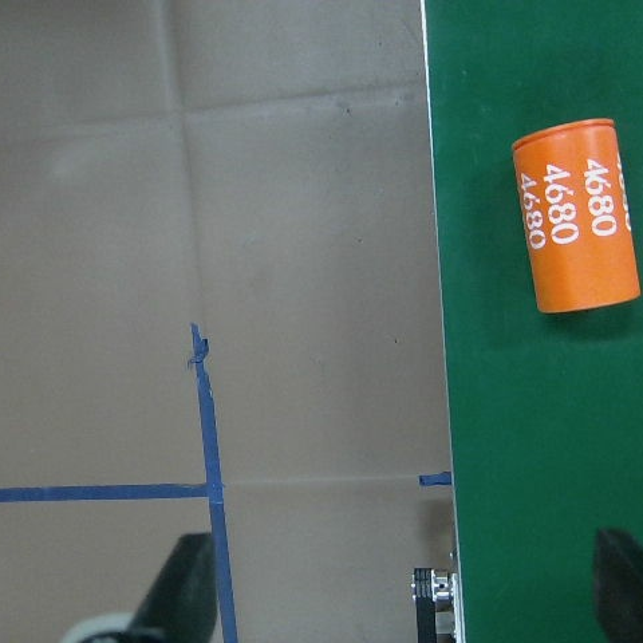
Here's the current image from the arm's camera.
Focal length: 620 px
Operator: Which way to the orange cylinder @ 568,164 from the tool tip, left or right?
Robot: Right.
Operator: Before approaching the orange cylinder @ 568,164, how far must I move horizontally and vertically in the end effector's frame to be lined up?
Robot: Right: 8.2 cm, up: 11.7 cm.
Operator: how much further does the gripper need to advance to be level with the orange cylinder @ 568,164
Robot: 12.5 cm.
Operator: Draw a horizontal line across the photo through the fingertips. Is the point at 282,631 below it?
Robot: Yes.
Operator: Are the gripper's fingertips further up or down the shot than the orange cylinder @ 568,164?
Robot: Down.
